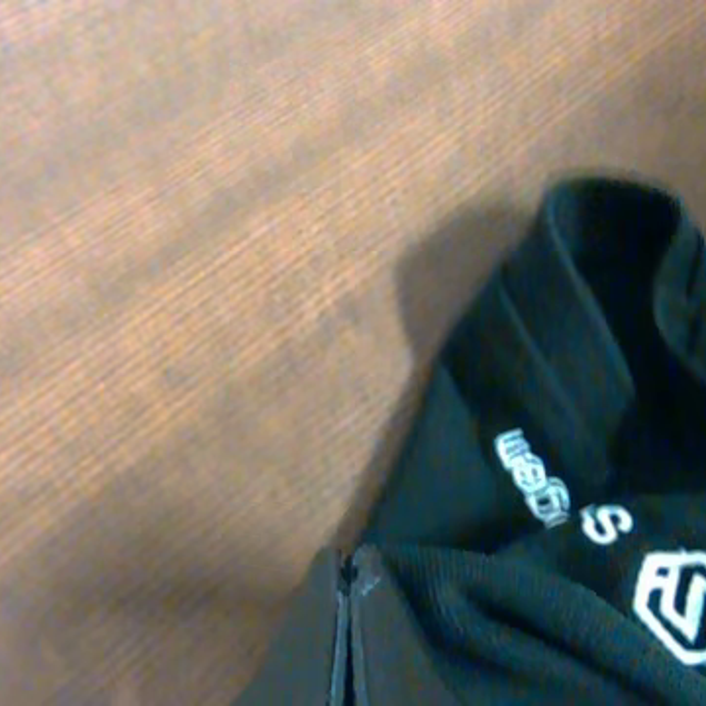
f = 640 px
### Follow the gripper's pointing line: does it get within 3 centimetres of the black fabric near x=693, y=450?
1: No
2: Yes
1

